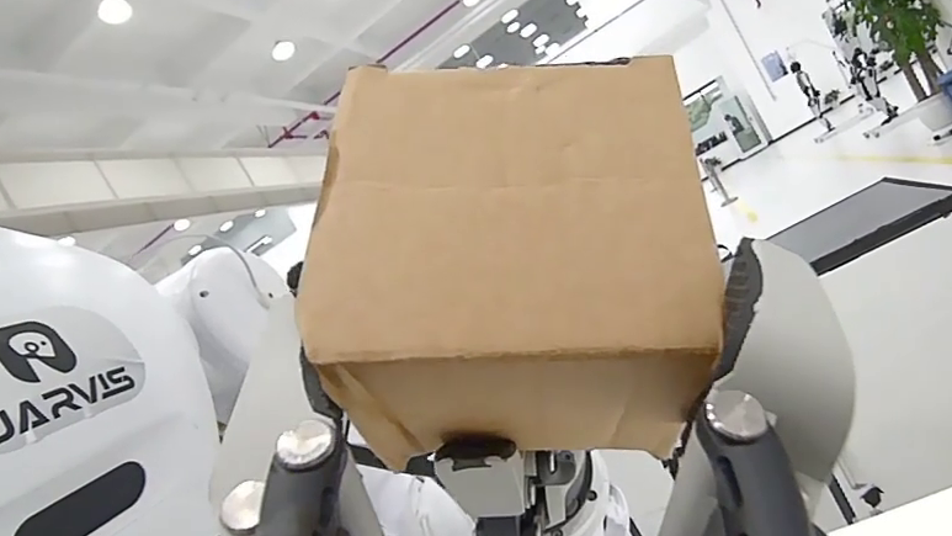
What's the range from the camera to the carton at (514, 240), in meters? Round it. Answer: 0.11 meters
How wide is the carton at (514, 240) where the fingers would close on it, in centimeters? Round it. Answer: 7 centimeters
